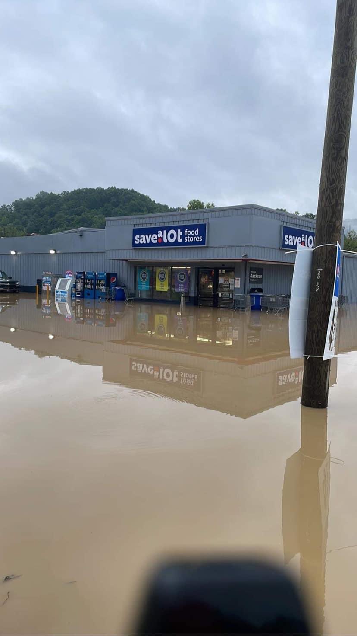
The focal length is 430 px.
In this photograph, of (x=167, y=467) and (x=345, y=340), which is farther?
(x=345, y=340)

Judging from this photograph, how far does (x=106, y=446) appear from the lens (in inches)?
165

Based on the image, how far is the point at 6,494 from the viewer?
327cm

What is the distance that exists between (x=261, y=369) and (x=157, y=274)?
58.3 ft

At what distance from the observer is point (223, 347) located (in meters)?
10.6

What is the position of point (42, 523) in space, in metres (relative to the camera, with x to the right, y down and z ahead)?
(-0.92, 1.39, 2.90)

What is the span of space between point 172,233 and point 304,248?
17.5m

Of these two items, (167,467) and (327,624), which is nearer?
(327,624)

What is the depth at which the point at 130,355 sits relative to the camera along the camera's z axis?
9008 millimetres

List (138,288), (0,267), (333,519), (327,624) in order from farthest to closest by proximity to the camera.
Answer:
(0,267), (138,288), (333,519), (327,624)

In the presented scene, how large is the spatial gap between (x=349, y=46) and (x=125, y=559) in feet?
18.6

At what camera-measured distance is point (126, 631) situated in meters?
2.08

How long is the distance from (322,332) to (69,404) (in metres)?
3.33

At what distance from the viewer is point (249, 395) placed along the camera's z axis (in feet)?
20.8

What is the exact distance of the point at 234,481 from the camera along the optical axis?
359 centimetres

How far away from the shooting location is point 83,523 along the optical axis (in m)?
2.93

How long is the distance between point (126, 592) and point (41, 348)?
25.6 feet

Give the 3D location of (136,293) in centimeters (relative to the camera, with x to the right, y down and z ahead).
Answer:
(-261, -151, 2667)

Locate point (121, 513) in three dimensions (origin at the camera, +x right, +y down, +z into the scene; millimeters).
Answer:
(-406, 1389, 3055)

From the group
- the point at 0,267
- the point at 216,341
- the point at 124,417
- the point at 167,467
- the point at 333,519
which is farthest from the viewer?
the point at 0,267

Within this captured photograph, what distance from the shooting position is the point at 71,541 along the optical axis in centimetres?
274

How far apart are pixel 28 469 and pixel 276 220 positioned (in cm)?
1951
